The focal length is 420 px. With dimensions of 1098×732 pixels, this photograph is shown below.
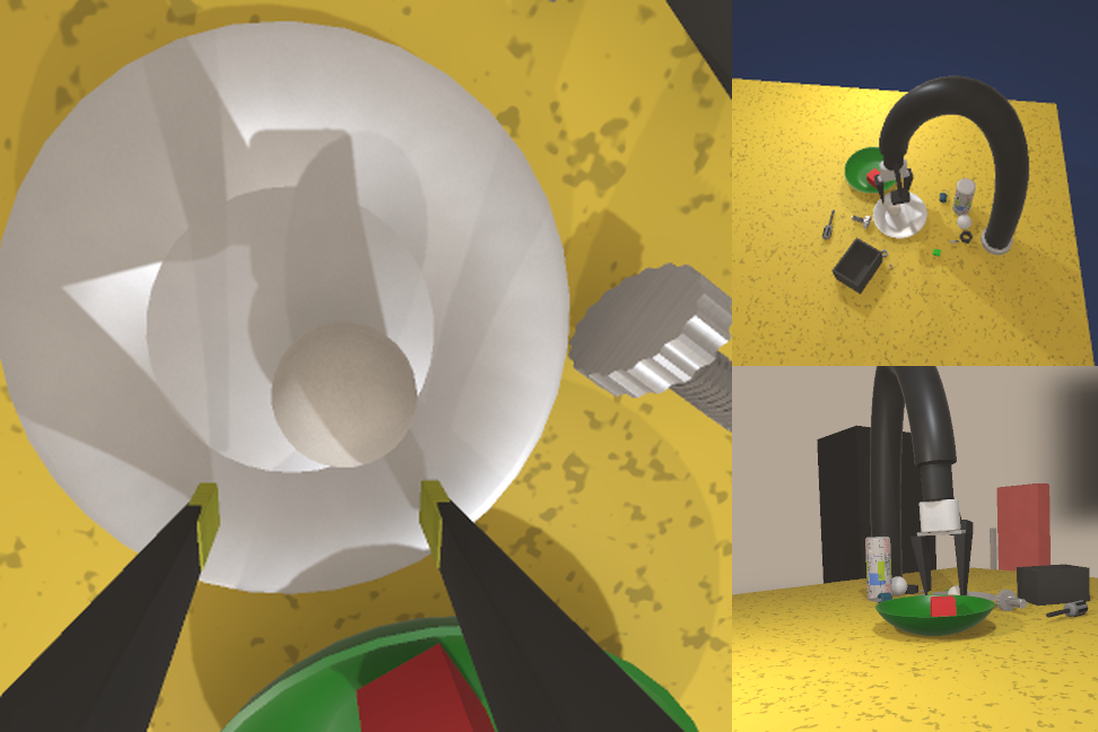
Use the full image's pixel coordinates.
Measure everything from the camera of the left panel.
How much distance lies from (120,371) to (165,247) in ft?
0.131

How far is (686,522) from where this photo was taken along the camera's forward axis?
0.564 ft

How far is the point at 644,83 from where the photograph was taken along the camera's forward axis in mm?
136

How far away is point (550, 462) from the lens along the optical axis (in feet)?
0.519

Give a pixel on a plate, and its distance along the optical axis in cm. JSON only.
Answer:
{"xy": [255, 250], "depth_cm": 12.4}

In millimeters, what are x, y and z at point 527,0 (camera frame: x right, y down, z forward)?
(45, -105, 126)

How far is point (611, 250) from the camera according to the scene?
0.477 feet

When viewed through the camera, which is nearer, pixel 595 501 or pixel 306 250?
pixel 306 250

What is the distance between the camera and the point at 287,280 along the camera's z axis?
12.7 cm

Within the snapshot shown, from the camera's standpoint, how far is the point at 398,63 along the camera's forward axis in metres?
0.107

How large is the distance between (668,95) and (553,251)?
2.58 inches

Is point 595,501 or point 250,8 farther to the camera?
point 595,501

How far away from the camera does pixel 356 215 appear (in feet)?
0.415

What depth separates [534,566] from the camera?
0.545ft

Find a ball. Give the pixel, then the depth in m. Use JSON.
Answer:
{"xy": [344, 394], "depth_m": 0.096}

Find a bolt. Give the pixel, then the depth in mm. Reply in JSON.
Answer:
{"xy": [668, 346], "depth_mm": 114}

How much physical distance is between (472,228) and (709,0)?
0.284 ft

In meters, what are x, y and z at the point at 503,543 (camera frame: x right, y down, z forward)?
(0.049, 0.066, 0.162)

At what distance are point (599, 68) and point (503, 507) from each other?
144 millimetres
